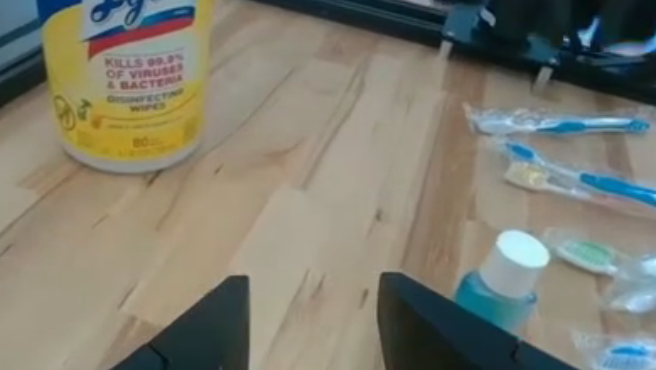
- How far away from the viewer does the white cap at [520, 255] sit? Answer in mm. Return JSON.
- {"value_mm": 229}
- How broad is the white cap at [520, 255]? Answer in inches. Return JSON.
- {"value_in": 0.8}
